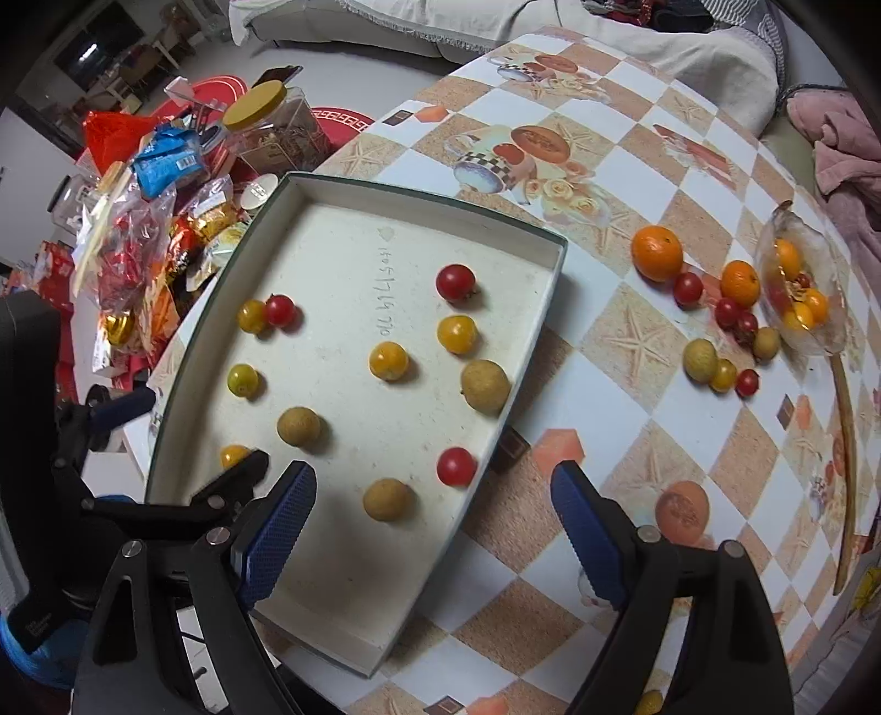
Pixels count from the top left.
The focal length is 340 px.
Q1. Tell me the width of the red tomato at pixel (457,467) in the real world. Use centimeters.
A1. 2.1 cm

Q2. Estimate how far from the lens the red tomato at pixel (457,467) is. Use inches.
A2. 6.8 in

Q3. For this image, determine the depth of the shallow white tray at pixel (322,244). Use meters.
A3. 0.228 m

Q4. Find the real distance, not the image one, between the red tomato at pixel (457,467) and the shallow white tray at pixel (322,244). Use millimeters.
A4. 181 mm

